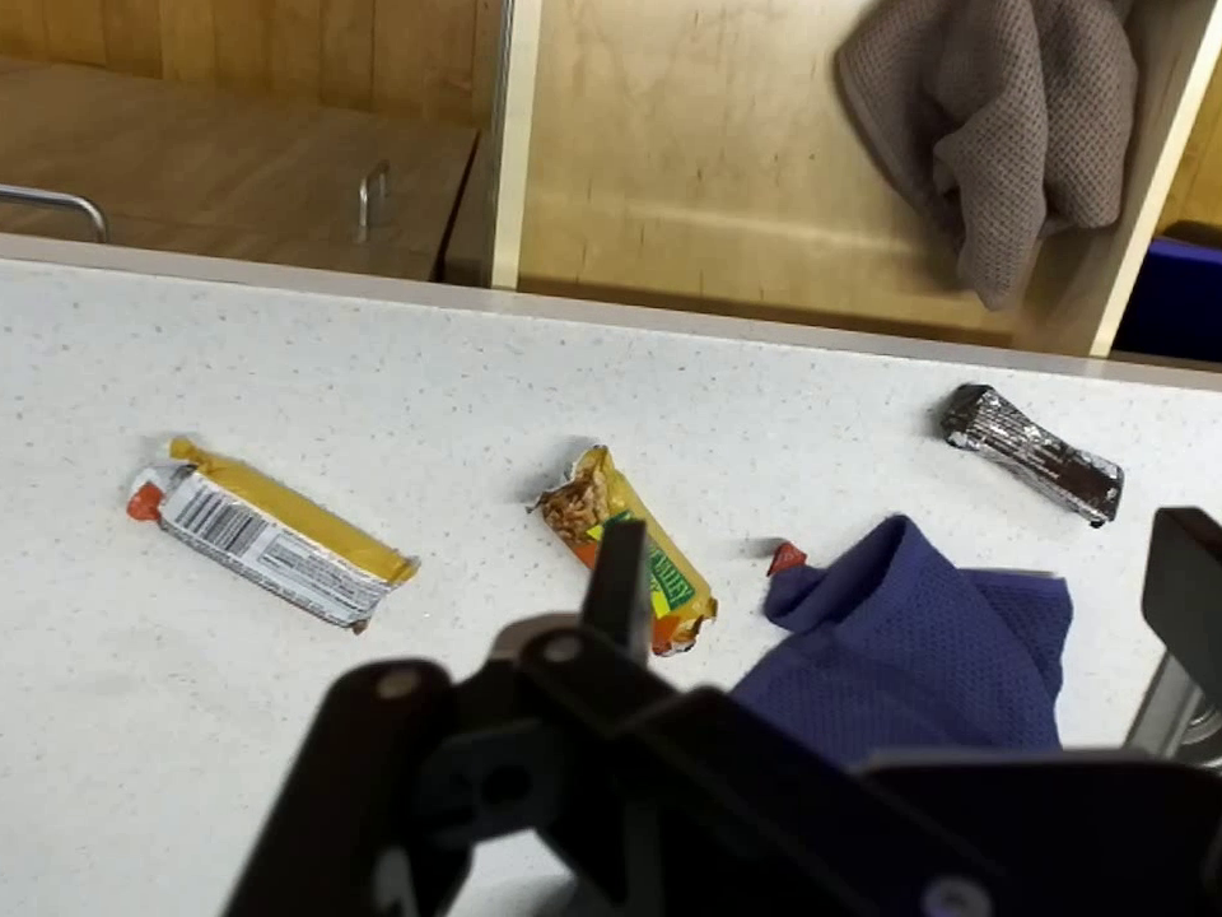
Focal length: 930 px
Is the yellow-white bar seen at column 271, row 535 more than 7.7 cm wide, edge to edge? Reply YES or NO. NO
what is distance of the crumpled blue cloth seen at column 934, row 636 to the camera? The depth is 50.1 cm.
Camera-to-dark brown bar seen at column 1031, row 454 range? Roughly 47.8 cm from the viewpoint.
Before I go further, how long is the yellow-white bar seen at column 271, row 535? Somewhere around 11.9 cm.
